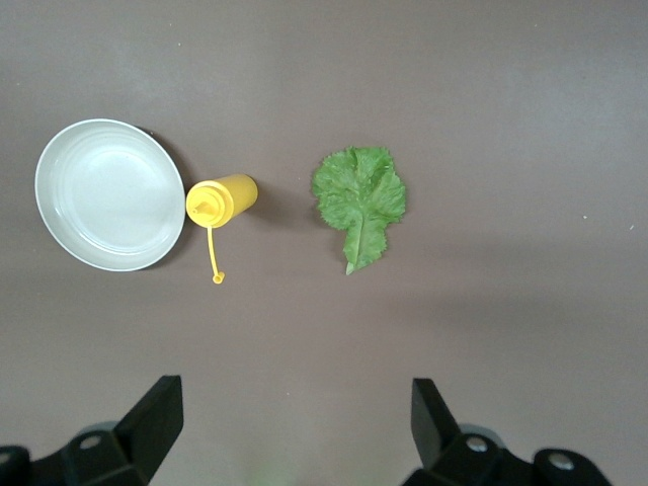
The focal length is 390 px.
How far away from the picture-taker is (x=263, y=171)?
1.697 feet

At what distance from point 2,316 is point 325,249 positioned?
1.630 ft

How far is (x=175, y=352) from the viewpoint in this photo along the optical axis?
1.925 ft

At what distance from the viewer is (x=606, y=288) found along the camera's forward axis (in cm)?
53.9

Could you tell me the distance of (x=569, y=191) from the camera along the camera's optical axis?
510 mm

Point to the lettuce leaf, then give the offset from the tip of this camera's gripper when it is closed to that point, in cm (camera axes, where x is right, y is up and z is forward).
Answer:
[359, 197], offset (5.4, 12.0, 34.1)

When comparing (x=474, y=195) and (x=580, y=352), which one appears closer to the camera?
(x=474, y=195)

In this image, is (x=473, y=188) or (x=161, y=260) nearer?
(x=473, y=188)

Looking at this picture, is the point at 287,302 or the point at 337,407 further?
the point at 337,407

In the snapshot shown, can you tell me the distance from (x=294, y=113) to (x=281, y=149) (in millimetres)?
47

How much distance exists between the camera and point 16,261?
56.1 cm

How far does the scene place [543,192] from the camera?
1.677 ft

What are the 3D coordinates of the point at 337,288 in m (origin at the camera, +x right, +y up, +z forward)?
(0.016, -0.061, 0.552)

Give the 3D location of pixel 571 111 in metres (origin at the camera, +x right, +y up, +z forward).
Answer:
(0.307, 0.166, 0.486)

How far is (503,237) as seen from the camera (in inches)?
20.74

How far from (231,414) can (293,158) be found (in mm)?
405

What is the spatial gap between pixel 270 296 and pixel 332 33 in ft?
1.154

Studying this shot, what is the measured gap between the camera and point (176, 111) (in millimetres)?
503
